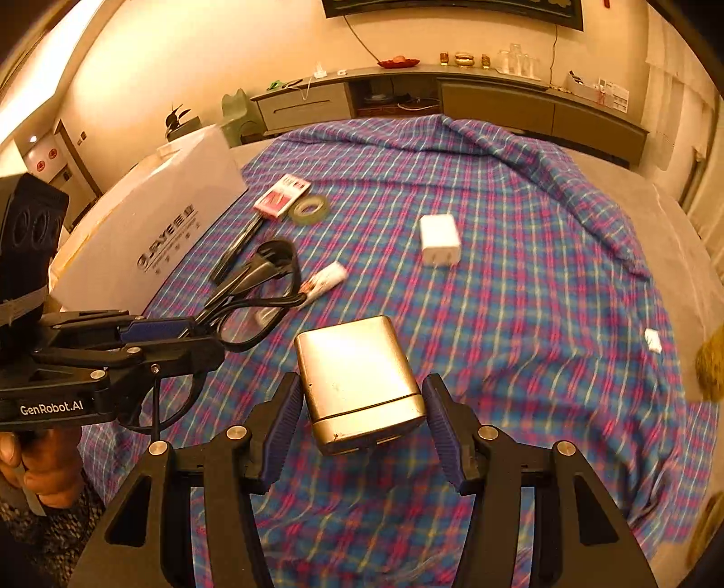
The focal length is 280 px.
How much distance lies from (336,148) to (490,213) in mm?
273

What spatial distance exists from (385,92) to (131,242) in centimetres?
155.4

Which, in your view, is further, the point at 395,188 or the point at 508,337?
the point at 395,188

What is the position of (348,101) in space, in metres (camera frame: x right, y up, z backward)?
(-0.074, 1.035, -1.144)

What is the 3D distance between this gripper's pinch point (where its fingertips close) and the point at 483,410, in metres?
0.08

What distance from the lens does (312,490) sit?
132mm

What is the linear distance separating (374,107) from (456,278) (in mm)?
1436

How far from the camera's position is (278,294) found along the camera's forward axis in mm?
225

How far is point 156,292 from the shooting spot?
28.5cm

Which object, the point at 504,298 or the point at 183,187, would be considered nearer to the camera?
the point at 504,298

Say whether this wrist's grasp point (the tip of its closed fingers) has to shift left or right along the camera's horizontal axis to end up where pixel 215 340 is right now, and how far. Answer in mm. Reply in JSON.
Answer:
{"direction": "left", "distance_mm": 81}

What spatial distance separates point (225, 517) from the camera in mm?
40

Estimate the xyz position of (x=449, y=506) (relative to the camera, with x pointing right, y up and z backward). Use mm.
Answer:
(45, -106, -109)

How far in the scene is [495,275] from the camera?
20.2cm

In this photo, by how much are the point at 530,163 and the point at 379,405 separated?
1.053ft

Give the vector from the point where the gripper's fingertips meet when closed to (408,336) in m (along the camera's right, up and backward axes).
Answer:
(0.031, 0.013, -0.058)

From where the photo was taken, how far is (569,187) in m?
0.20

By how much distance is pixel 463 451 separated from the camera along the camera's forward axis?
0.07 meters

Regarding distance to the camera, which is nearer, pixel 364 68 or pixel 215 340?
pixel 215 340

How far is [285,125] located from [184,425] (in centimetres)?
165.5

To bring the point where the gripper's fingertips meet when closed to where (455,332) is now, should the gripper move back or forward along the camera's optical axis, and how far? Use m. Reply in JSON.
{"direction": "forward", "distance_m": 0.053}

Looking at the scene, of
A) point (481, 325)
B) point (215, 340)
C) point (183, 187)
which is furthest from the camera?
point (183, 187)

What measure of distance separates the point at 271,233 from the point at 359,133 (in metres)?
0.23

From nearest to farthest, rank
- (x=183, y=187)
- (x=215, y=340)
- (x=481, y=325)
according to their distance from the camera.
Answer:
(x=215, y=340) → (x=481, y=325) → (x=183, y=187)

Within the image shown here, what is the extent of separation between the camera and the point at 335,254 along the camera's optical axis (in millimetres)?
245

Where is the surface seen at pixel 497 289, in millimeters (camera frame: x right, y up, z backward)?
(104, 10, -194)

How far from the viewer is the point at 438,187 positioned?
0.898 ft
